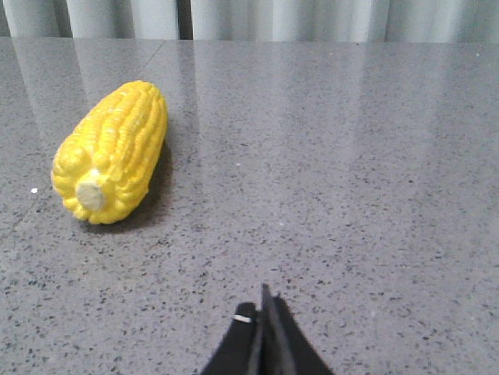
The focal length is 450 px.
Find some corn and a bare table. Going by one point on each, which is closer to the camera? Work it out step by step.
Corn: pixel (112, 152), depth ≈ 23.4 cm
Bare table: pixel (407, 185), depth ≈ 29.9 cm
Comparison: 23.4 < 29.9
Answer: corn
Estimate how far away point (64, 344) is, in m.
0.185
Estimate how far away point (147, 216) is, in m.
0.264
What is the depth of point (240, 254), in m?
0.235
